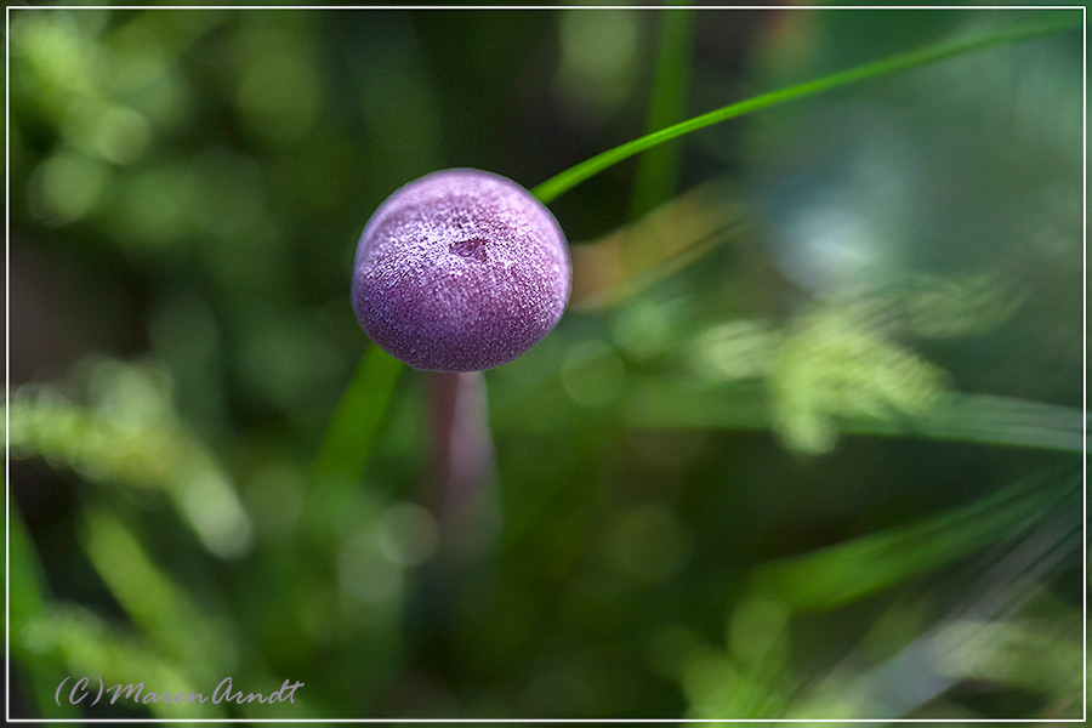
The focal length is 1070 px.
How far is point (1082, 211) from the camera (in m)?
0.089
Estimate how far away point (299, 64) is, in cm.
11.8
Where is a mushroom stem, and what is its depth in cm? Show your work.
Pixel: (462, 461)
Edges: (458, 374), (467, 553)
Size in pixels = sqrt((467 - 458)^2 + (553 - 374)^2) = 179 px
Actual size: about 1.5 cm
Distance from the camera = focal length * actual size / size in pixels = 1070 * 1.5 / 179 = 9.0 cm
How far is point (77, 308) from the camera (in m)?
0.111
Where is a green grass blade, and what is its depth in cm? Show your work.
Pixel: (784, 95)
Edges: (532, 192), (1070, 22)
Size in pixels = sqrt((1070 - 532)^2 + (192 - 22)^2) = 564 px
Actual size: about 3.9 cm
Distance from the camera = focal length * actual size / size in pixels = 1070 * 3.9 / 564 = 7.4 cm
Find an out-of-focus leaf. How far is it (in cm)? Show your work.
Pixel: (932, 426)
Edges: (630, 401), (1081, 433)
Size in pixels = sqrt((1081 - 630)^2 + (433 - 401)^2) = 452 px
Actual size: about 3.7 cm
Distance from the camera = focal length * actual size / size in pixels = 1070 * 3.7 / 452 = 8.8 cm
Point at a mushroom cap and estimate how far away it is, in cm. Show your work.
Pixel: (460, 273)
Edges: (353, 297), (567, 246)
Size in pixels = sqrt((567 - 353)^2 + (297 - 246)^2) = 220 px
Actual size: about 1.4 cm
Distance from the camera = focal length * actual size / size in pixels = 1070 * 1.4 / 220 = 6.8 cm
